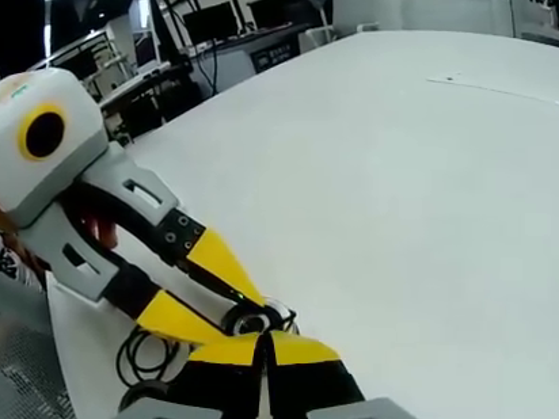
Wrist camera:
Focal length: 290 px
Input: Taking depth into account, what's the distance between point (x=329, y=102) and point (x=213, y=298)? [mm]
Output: about 330 mm
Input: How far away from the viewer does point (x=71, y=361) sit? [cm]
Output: about 15.6 cm
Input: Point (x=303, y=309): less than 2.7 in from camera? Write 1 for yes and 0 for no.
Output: 0
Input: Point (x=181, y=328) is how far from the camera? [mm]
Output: about 117 mm
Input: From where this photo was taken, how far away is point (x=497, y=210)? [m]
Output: about 0.165 m
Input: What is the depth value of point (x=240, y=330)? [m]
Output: about 0.136 m
